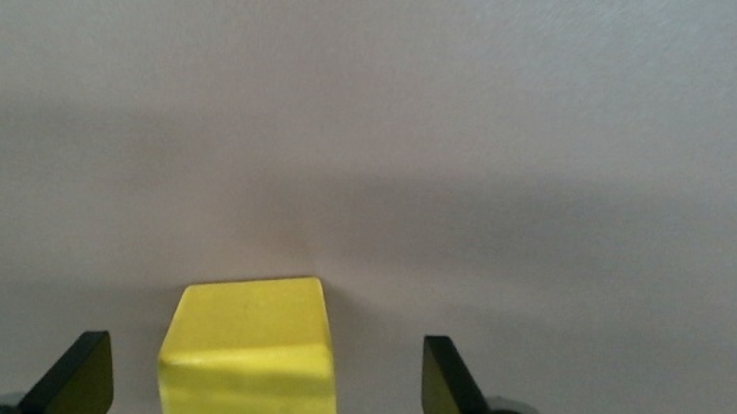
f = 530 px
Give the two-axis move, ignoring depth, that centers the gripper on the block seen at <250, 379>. Left: 0.005 metres, down: 0.000 metres.
